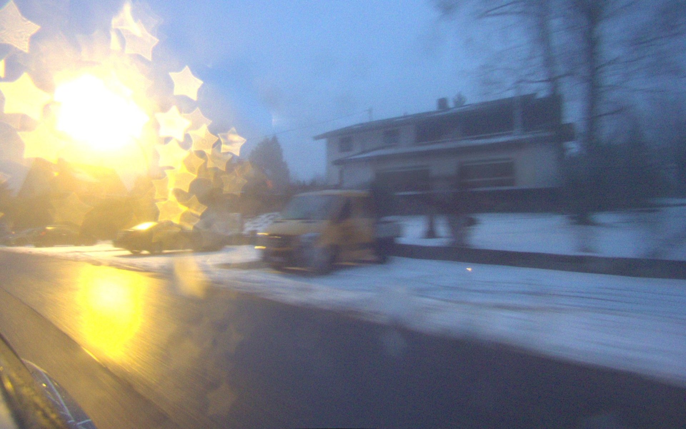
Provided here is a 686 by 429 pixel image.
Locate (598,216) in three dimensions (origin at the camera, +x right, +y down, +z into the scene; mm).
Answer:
(9768, 118, 13326)

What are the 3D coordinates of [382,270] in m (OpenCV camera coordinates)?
(1.28, 1.58, 10.14)

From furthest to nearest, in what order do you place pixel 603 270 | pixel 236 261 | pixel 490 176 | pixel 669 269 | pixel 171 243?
1. pixel 171 243
2. pixel 236 261
3. pixel 490 176
4. pixel 603 270
5. pixel 669 269

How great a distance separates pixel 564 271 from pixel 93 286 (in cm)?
1155

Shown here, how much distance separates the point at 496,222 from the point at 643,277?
791 centimetres

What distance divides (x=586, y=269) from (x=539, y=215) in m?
10.6

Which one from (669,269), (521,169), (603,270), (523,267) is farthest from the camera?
(521,169)

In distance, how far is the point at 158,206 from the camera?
86.5 feet

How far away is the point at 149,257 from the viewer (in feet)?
46.4

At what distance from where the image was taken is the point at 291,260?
28.4 feet

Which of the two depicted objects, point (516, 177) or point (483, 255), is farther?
point (516, 177)

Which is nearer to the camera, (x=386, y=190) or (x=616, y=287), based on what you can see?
(x=616, y=287)

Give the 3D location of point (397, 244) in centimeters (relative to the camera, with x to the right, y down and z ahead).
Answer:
(211, 107, 1262)

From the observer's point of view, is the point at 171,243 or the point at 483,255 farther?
the point at 171,243

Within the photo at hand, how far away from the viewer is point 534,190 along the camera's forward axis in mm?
21348

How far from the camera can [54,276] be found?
9.83 metres

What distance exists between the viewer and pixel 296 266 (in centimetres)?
870

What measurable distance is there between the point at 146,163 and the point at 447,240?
21.6 metres

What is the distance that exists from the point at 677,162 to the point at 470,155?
189 inches

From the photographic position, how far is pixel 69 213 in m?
36.0

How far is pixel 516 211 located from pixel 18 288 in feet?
70.9

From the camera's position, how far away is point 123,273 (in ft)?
33.9

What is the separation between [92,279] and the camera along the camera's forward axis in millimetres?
9206
